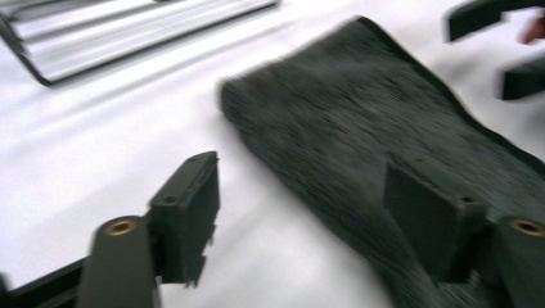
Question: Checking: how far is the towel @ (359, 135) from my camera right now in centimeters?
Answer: 16.9 centimeters.

